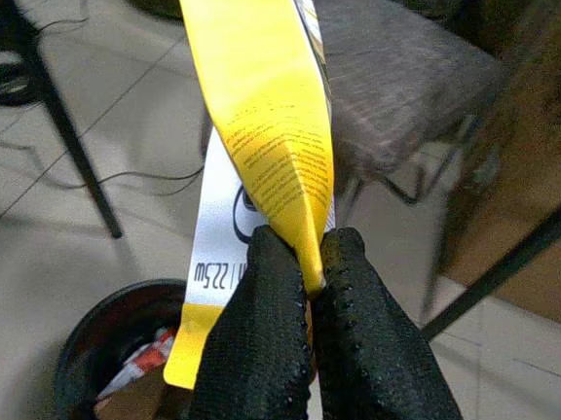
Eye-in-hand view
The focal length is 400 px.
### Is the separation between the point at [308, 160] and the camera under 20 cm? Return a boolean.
True

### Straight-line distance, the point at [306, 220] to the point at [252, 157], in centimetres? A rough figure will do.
Roughly 2 cm.

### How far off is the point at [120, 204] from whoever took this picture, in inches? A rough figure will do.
About 37 in.

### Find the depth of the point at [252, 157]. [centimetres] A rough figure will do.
It's 10 cm away.

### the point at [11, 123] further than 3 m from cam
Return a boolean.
False

